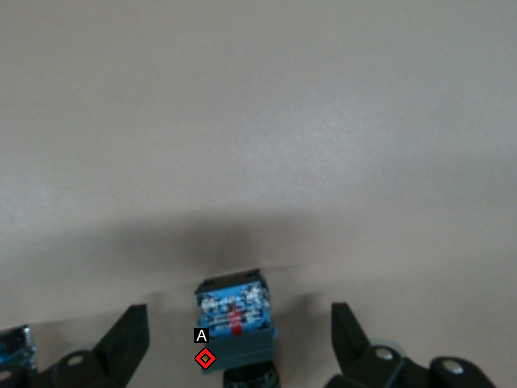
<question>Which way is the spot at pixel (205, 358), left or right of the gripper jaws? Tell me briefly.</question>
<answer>Hmm, left.</answer>
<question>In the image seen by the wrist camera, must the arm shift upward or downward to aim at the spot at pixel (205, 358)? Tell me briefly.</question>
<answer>Go down.</answer>
